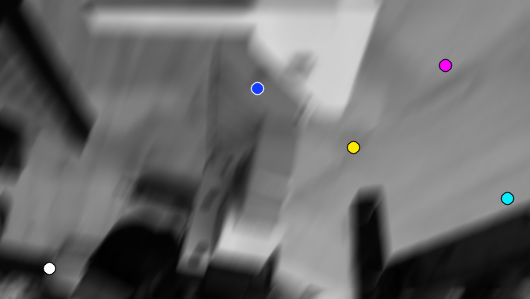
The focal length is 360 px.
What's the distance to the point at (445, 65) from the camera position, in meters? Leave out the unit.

0.348

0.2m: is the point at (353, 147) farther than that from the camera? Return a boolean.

True

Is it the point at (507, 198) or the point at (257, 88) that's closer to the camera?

point at (257, 88)

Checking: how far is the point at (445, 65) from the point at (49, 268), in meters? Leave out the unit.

0.812

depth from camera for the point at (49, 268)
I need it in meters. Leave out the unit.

0.735

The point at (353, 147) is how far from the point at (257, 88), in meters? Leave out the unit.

0.360

